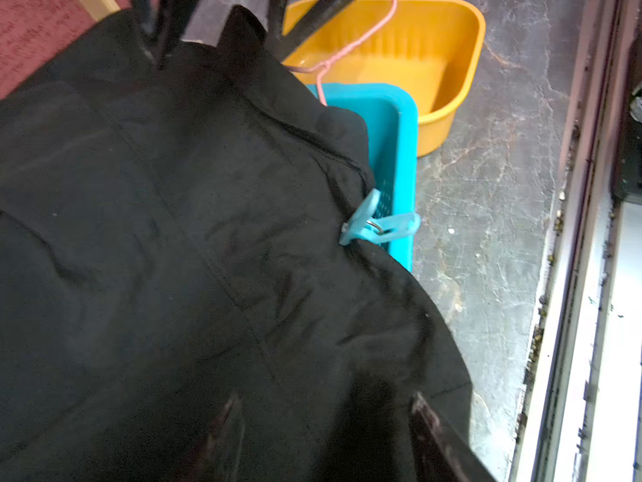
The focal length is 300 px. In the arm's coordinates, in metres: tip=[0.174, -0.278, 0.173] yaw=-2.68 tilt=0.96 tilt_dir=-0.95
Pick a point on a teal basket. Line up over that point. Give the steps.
Teal basket: at (382, 104)
Where the gripper would land: (370, 406)
Offset right in the picture ≈ 0.032 m
Offset up in the picture ≈ 0.193 m
Picture right, in the arm's axes = (cos(yaw), sin(yaw)) = (cos(-2.68), sin(-2.68)) = (-0.895, -0.445)
Picture up, in the arm's axes = (-sin(yaw), cos(yaw)) = (0.445, -0.895)
Move = offset right * picture right + offset up * picture up = 0.032 * (-0.895, -0.445) + 0.193 * (0.445, -0.895) = (0.057, -0.187) m
Target = tip + move = (0.174, -0.278) + (0.057, -0.187) = (0.231, -0.465) m
Length of the move = sqrt(0.057^2 + (-0.187)^2) = 0.195 m
Lined up already (within 0.02 m)? 0.195 >= 0.02, so no
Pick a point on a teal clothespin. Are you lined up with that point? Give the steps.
Teal clothespin: at (391, 228)
Where the gripper would land: (370, 406)
Offset right in the picture ≈ 0.028 m
Offset up in the picture ≈ 0.083 m
Picture right, in the arm's axes = (cos(yaw), sin(yaw)) = (cos(-2.68), sin(-2.68)) = (-0.895, -0.445)
Picture up, in the arm's axes = (-sin(yaw), cos(yaw)) = (0.445, -0.895)
Move = offset right * picture right + offset up * picture up = 0.028 * (-0.895, -0.445) + 0.083 * (0.445, -0.895) = (0.012, -0.087) m
Target = tip + move = (0.174, -0.278) + (0.012, -0.087) = (0.186, -0.365) m
Length of the move = sqrt(0.012^2 + (-0.087)^2) = 0.088 m
Lined up (within 0.02 m)? 0.088 >= 0.02, so no
